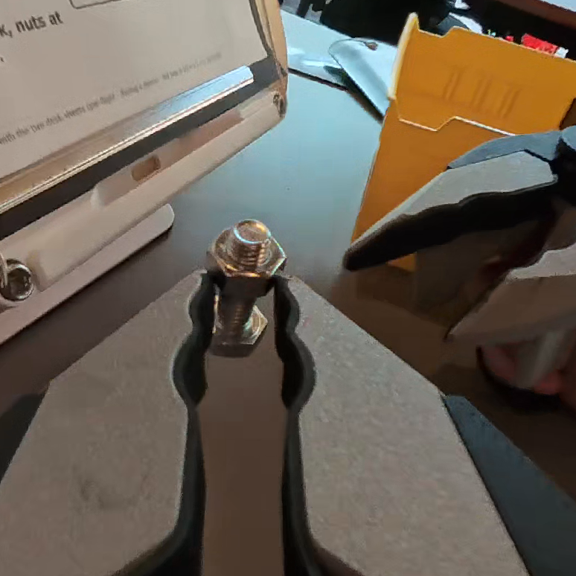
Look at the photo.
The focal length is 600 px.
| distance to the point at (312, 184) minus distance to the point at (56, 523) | 0.388 m. |
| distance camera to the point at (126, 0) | 0.236 m. |
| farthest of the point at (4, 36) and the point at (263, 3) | The point at (263, 3). |
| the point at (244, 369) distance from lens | 0.286 m. |
